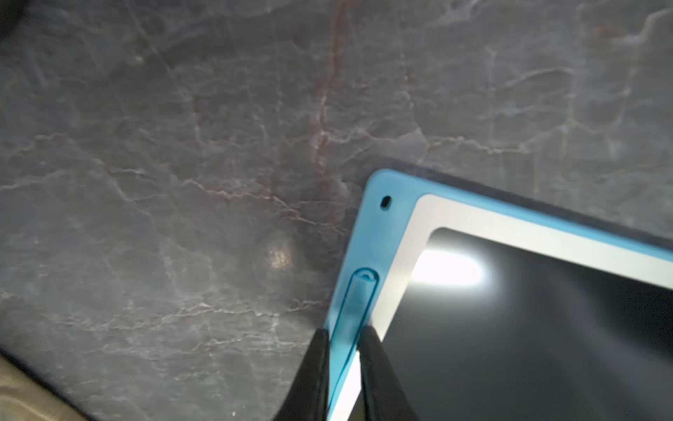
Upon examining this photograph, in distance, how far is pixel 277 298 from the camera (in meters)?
0.094

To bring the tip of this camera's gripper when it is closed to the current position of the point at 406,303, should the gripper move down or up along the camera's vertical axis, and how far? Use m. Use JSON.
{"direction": "up", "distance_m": 0.017}

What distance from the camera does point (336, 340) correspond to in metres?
0.093

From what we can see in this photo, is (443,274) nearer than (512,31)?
No

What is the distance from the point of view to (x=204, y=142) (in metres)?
0.072

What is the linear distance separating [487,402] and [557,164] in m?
0.102

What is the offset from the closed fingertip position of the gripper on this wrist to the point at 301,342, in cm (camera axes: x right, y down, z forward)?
(-1.6, 0.5, 0.8)

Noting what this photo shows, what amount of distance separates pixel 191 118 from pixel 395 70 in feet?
0.197

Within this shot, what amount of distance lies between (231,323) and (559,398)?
14.6 cm

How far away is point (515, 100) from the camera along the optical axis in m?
0.066

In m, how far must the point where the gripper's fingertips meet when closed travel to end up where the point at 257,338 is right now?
0.036

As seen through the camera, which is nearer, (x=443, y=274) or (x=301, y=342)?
(x=443, y=274)

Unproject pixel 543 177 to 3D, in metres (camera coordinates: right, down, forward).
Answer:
(0.064, -0.009, 0.073)

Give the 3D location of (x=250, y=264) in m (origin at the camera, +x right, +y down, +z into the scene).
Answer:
(-0.033, 0.020, 0.088)

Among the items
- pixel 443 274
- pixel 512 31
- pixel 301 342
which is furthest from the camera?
pixel 301 342

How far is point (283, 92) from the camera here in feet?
0.218

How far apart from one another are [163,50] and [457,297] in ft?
0.382

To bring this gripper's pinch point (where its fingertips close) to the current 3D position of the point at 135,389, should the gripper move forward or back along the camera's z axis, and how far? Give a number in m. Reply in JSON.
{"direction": "forward", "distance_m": 0.024}

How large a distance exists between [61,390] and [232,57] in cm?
18.0

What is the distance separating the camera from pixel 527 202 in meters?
0.076

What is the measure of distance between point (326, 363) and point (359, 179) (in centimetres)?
5.7

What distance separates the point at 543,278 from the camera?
8.0 cm

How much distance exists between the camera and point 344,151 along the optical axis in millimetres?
72

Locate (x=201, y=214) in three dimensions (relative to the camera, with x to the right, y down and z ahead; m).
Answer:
(-0.047, 0.002, 0.081)

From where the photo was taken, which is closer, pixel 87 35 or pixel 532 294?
pixel 87 35

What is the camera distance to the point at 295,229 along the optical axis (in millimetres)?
83

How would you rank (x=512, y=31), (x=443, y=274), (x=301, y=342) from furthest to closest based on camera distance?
1. (x=301, y=342)
2. (x=443, y=274)
3. (x=512, y=31)
